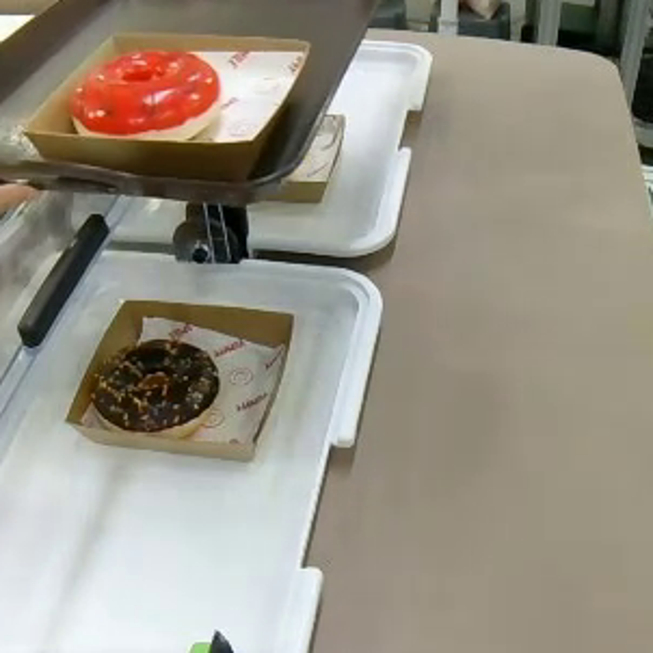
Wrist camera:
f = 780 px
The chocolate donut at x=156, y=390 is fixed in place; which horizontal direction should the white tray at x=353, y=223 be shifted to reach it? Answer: left
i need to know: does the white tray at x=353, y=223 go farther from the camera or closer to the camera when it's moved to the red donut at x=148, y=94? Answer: closer
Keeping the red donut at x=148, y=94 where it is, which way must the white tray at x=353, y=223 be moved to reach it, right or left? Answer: left
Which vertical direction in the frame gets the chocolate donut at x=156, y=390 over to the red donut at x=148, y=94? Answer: up
